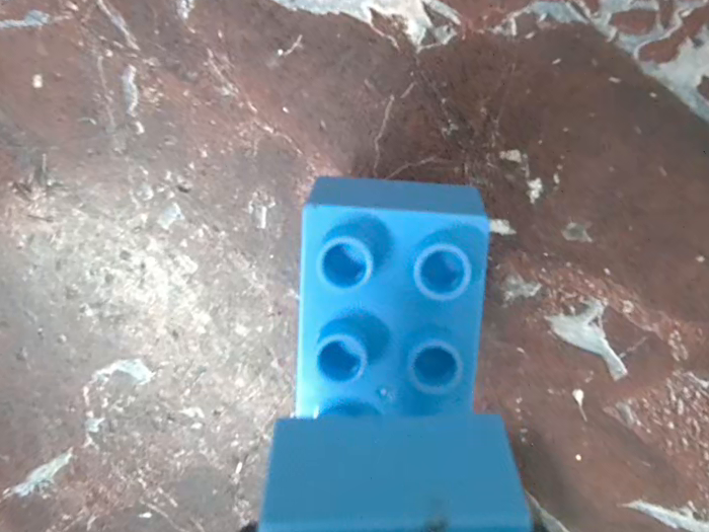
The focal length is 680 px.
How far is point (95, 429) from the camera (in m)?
0.189
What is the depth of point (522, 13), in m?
0.163
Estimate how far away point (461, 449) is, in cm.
8.9
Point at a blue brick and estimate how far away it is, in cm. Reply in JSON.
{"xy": [393, 240], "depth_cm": 11.5}
